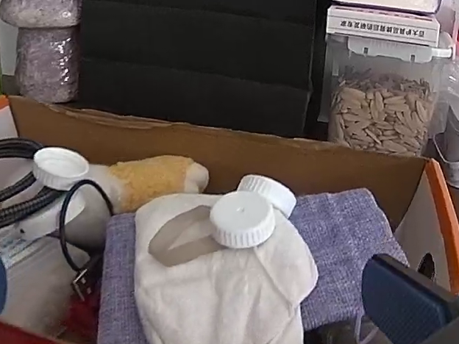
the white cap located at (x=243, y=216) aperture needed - 2.9cm
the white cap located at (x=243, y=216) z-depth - 24.4cm
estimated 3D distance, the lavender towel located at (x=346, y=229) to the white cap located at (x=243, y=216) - 5.6cm
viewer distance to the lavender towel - 26.0cm
